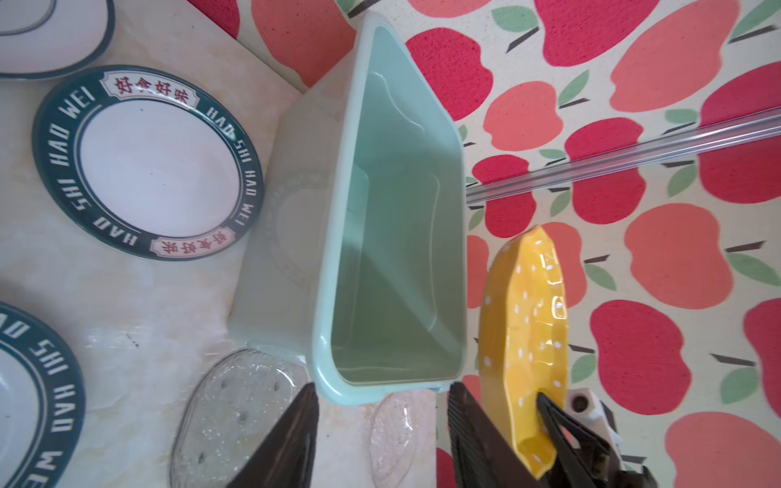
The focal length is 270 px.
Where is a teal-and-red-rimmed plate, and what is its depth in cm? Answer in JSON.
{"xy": [147, 163], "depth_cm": 27.2}
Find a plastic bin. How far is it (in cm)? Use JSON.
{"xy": [332, 290], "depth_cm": 19.0}
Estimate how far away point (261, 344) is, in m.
0.266
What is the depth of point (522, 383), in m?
0.249
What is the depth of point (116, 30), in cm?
26.7
